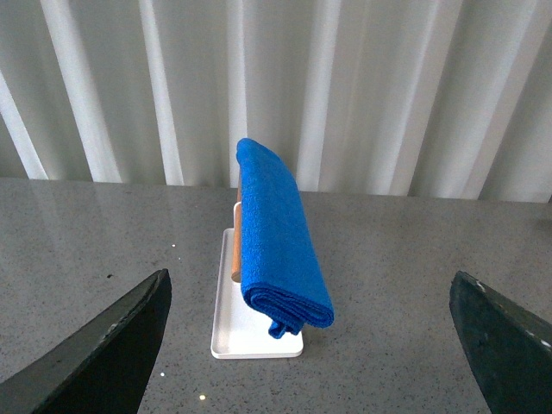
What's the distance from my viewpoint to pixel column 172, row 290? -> Close to 0.478 meters.
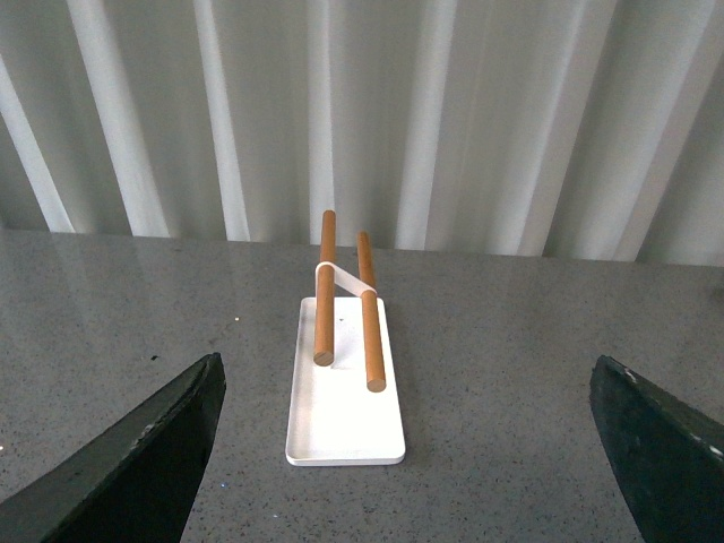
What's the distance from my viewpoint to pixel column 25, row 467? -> Close to 0.380 meters.
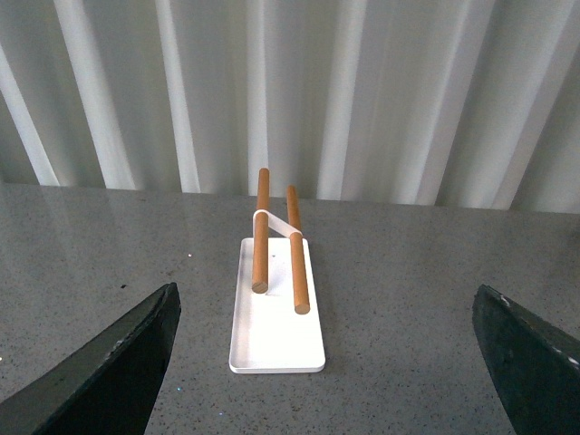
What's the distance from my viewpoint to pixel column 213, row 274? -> Close to 0.529 meters.
